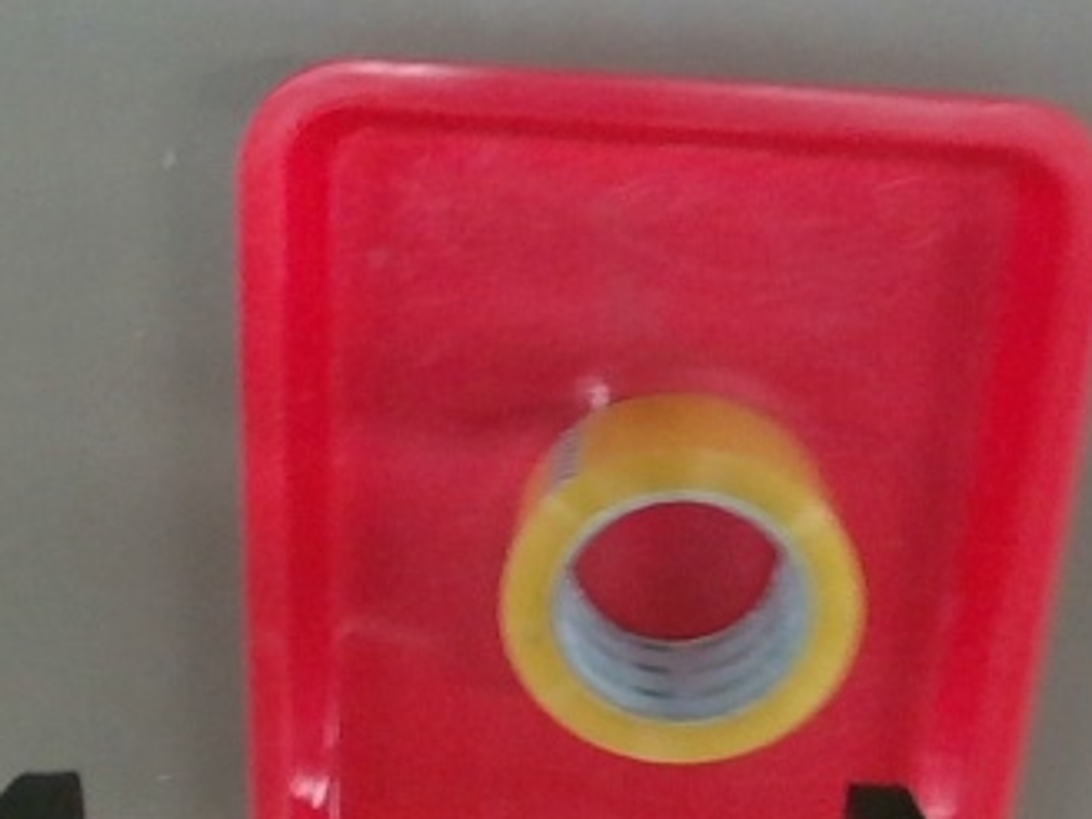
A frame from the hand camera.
Taking x to grow rightward, would the offset dx = x_centre - x_object for the tape be negative or positive? -> negative
Would the horizontal pixel coordinate of the centre be smaller than that of the tape? -> yes
